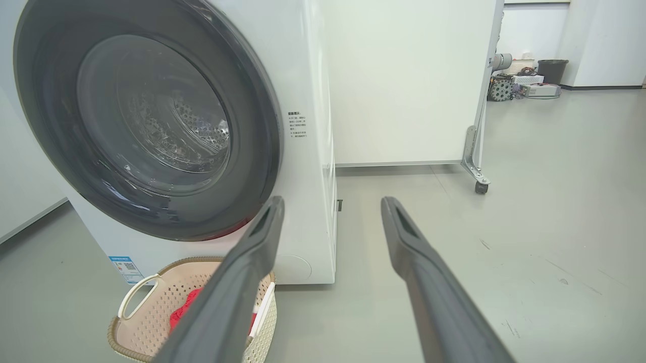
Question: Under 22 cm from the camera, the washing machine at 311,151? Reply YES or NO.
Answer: NO

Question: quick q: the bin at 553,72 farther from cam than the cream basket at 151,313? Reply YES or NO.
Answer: YES

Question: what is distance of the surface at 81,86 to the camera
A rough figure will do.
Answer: ~39 cm

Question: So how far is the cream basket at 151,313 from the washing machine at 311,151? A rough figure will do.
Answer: ~44 cm

